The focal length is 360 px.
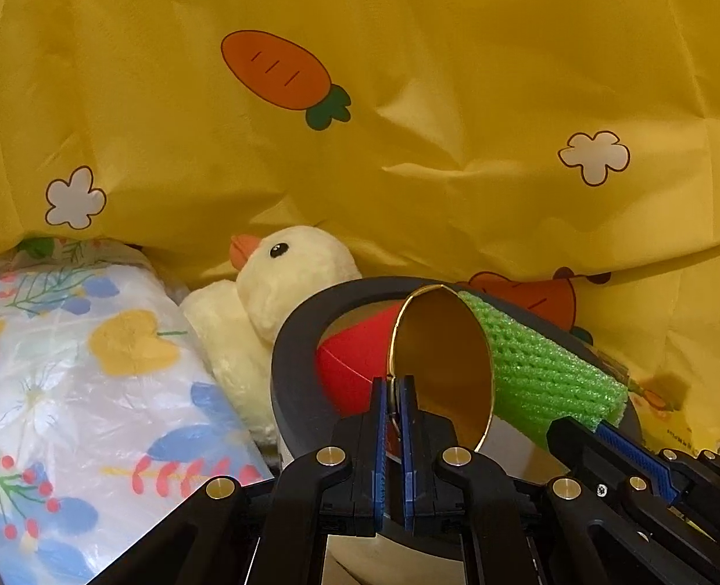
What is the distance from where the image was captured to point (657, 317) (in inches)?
10.37

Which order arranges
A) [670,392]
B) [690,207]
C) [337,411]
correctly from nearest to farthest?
[337,411] → [690,207] → [670,392]

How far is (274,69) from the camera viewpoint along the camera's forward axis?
0.33m

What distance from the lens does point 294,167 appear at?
416 millimetres

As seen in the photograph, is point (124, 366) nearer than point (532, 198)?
Yes

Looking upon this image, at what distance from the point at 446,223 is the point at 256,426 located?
0.844ft

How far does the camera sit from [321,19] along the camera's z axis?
0.858 ft

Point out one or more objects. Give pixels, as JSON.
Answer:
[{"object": "red cup", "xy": [365, 365]}]

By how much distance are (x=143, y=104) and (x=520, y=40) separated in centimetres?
35.1

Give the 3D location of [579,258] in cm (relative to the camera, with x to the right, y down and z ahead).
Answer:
(20.0, -3.3, 28.0)

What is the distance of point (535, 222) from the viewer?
290mm

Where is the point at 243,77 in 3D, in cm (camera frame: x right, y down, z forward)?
(-13.5, -23.9, 32.8)

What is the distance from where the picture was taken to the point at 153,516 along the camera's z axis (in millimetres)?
140

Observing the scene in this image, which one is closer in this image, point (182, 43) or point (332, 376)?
point (332, 376)

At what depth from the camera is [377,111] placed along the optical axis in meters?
0.30

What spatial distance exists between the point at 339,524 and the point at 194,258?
402 mm

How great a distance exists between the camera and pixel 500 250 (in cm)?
32.2

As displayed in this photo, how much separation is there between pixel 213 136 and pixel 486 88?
11.21 inches
